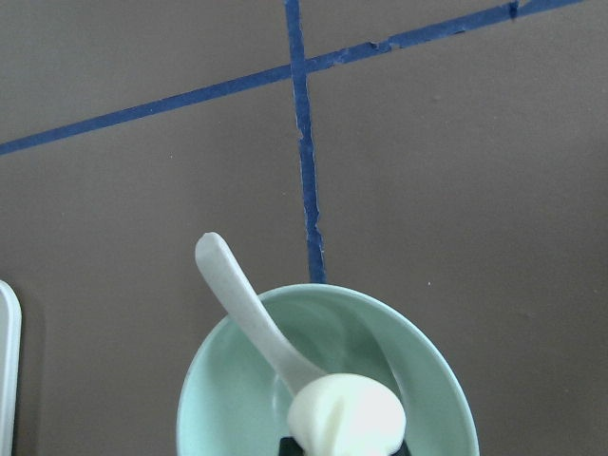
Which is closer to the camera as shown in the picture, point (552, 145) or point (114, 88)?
point (552, 145)

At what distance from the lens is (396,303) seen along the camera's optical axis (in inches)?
9.62

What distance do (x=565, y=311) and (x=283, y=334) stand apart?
0.467ft

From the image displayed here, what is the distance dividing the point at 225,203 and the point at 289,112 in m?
0.072

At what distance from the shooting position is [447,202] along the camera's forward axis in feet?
0.796

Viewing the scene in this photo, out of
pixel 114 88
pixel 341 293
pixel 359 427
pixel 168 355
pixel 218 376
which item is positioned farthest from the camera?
pixel 114 88

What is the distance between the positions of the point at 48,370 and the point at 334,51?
29.9cm

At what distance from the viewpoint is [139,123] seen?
1.053ft

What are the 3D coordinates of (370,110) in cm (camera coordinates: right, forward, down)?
(3.9, 26.4, -7.0)

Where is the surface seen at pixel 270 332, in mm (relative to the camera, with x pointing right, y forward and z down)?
(-17, 209, 51)

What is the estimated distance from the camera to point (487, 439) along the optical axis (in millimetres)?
221

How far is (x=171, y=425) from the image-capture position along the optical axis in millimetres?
280

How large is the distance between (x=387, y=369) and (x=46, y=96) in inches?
13.25

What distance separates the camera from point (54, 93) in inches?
13.94

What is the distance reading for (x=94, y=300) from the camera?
31.3 cm

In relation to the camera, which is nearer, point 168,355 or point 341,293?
point 341,293

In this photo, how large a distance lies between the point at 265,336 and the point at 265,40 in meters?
0.198

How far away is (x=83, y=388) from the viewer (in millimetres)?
305

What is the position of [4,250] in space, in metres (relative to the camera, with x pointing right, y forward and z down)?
(-0.240, 0.349, 0.019)

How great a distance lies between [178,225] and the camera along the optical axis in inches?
11.74

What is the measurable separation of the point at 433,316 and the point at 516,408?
0.059 m

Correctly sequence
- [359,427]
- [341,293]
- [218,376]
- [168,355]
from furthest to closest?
1. [168,355]
2. [218,376]
3. [341,293]
4. [359,427]
